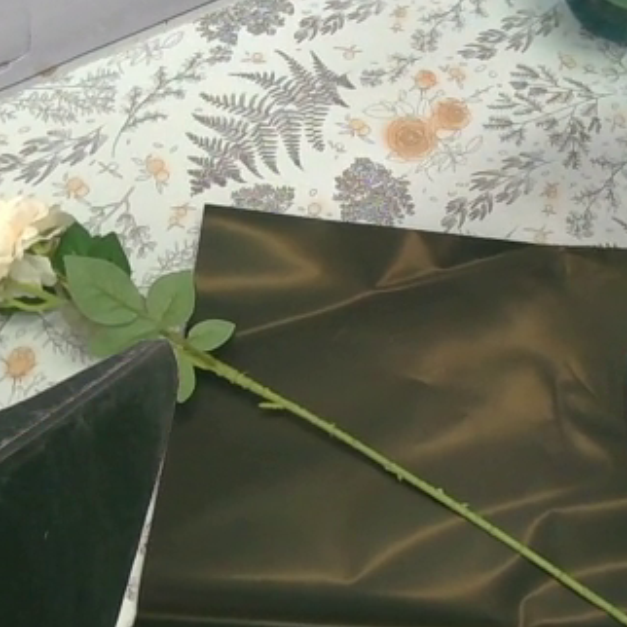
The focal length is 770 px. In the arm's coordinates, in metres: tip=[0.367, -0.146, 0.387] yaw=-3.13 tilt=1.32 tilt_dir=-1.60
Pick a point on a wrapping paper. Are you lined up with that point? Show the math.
Wrapping paper: at (439, 378)
Where the gripper would land if lowered straight down: (324, 545)
Gap right in the image ≈ 0.072 m
Gap up in the image ≈ 0.109 m
Image right, in the arm's axes = (cos(yaw), sin(yaw)) = (cos(-3.13), sin(-3.13)) = (-1.000, -0.012)
Image up, in the arm's axes = (-sin(yaw), cos(yaw)) = (0.012, -1.000)
Move = gap right × image right + gap up × image up = 0.072 × (-1.000, -0.012) + 0.109 × (0.012, -1.000) = (-0.071, -0.110) m
Goal = tip + move = (0.367, -0.146) + (-0.071, -0.110) = (0.296, -0.256) m
Length of the move = √((-0.071)² + (-0.110)²) = 0.131 m
Lined up (within 0.02 m)? 0.131 ≥ 0.02, so no
